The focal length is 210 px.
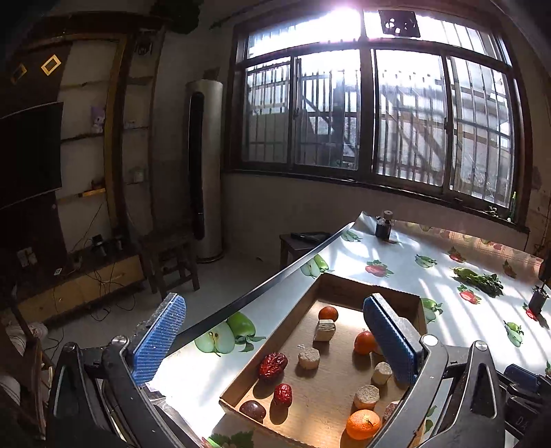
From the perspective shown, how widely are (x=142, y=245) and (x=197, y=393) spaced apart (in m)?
1.337

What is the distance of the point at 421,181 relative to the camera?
117.4cm

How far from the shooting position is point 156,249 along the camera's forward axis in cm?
125.6

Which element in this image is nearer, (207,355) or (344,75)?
(207,355)

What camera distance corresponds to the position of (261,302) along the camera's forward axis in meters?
0.323

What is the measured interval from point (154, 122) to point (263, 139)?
1.013 metres

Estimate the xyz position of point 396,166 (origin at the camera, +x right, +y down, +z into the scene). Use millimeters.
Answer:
(851, -459, 1256)

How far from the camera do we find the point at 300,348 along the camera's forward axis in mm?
257

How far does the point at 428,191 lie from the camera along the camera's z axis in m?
1.135

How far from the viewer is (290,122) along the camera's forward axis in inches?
61.98

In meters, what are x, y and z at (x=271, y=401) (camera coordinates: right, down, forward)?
(-0.003, 0.185, 0.178)

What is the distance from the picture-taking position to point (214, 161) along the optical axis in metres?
1.757

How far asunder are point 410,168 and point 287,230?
1.074 m

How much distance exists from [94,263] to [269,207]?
4.800ft

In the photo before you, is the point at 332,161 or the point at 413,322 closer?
the point at 413,322

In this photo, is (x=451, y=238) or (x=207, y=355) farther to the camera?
(x=451, y=238)

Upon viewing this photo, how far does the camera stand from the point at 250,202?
73.38 inches

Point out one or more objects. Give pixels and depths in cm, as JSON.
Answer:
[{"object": "red date", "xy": [283, 394], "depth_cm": 17.2}, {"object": "dark plum", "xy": [252, 410], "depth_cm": 15.2}]
